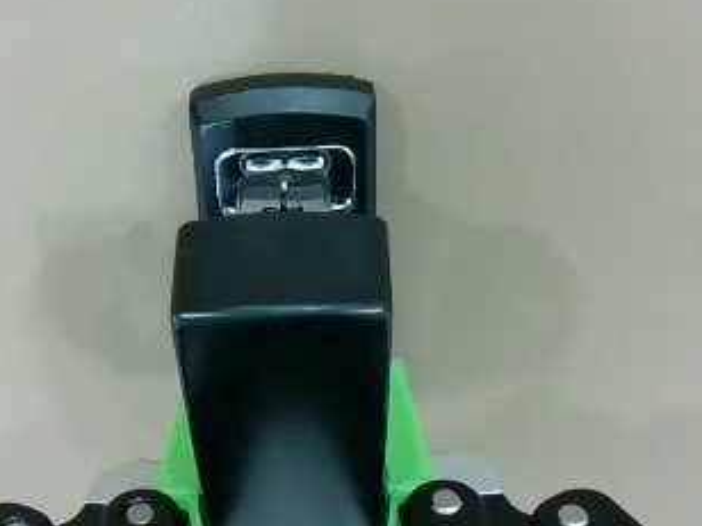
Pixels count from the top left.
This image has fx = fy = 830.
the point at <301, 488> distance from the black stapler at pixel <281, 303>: 33 millimetres.
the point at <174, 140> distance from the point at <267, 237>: 55 millimetres.
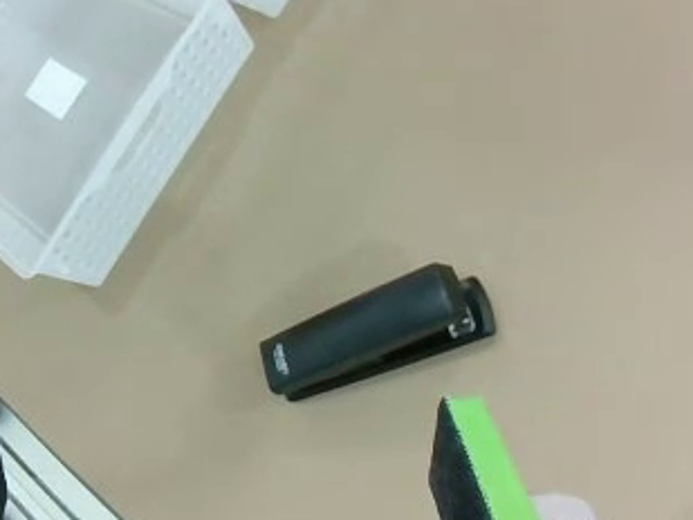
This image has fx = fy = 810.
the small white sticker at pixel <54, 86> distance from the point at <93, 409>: 247 millimetres.
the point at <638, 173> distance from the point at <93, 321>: 342 millimetres.
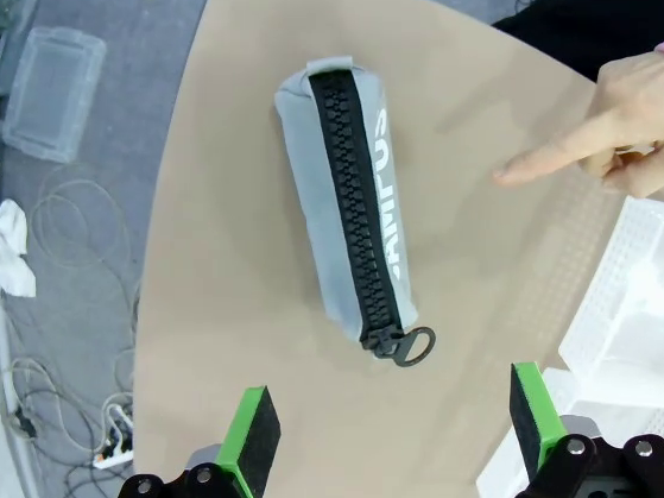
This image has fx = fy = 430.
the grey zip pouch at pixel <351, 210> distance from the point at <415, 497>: 426 millimetres.
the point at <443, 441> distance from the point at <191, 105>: 443 millimetres.
